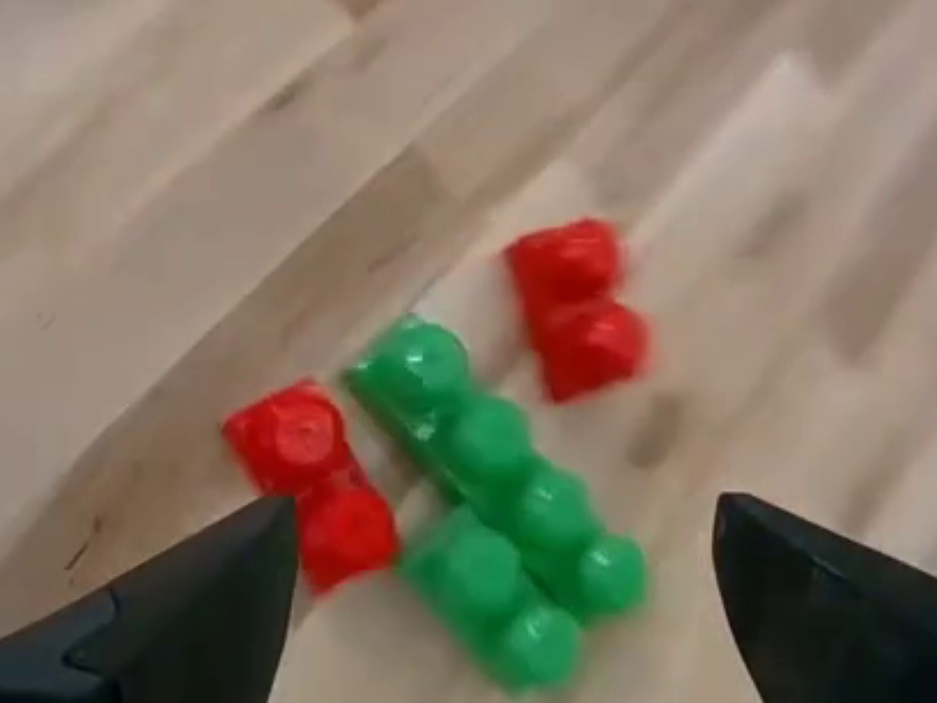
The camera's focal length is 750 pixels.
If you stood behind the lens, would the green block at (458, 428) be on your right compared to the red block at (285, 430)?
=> yes
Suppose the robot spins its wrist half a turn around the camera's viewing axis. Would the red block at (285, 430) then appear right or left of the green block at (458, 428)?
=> right
